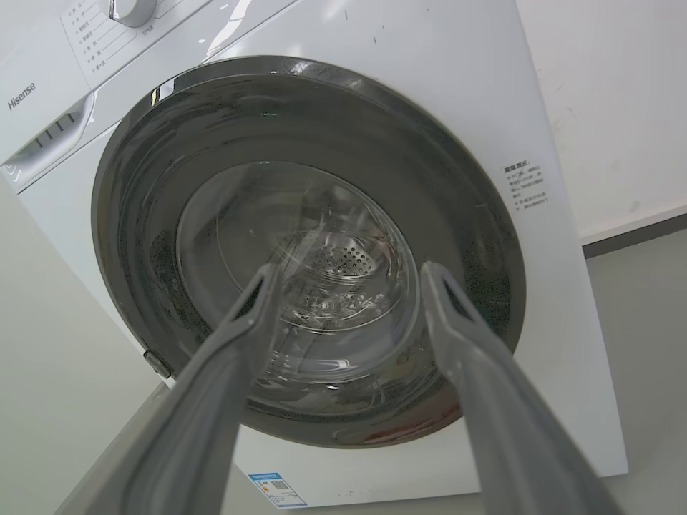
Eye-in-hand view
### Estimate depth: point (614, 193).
I'd estimate 775 millimetres.

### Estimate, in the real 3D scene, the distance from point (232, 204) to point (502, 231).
I get 302 millimetres.

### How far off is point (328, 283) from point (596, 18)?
Estimated: 713 millimetres.

